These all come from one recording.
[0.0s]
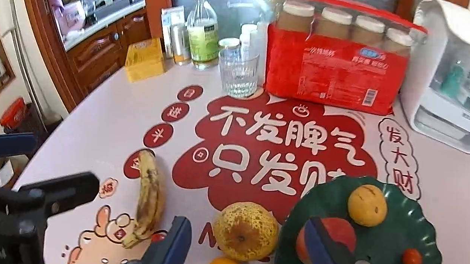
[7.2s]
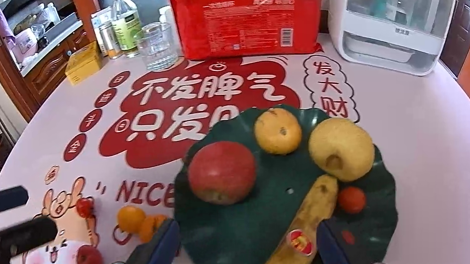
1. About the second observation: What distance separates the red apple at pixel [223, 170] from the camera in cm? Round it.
20
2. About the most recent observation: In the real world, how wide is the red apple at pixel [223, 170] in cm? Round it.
7
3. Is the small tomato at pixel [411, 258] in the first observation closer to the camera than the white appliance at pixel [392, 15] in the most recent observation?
Yep
